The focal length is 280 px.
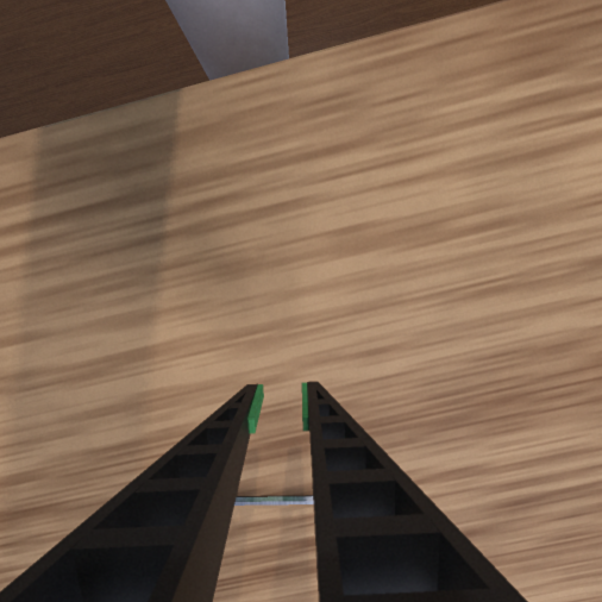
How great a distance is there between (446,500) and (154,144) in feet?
0.859

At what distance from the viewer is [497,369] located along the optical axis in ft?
0.524

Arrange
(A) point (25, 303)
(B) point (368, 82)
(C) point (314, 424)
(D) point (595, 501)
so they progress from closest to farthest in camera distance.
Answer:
(C) point (314, 424) → (B) point (368, 82) → (A) point (25, 303) → (D) point (595, 501)

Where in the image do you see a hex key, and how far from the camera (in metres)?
(274,500), 0.172 metres

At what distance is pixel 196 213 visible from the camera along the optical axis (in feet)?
0.470

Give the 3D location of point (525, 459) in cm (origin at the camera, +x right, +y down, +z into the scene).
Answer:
(13.6, 9.6, 17.1)

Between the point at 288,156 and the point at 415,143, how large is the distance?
63 mm

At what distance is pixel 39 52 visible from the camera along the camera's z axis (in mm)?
799

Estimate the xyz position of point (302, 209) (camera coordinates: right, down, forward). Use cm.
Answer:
(0.1, -4.7, 14.3)

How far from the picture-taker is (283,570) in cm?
18.7

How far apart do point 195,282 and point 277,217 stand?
2.19 inches

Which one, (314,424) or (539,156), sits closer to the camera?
(314,424)

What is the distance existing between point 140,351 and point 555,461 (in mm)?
254

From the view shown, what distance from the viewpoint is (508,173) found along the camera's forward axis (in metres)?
0.140

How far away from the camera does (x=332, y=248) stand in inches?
5.77

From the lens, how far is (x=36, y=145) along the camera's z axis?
0.137m

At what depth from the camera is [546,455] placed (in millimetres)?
171

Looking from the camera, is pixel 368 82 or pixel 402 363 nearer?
pixel 368 82
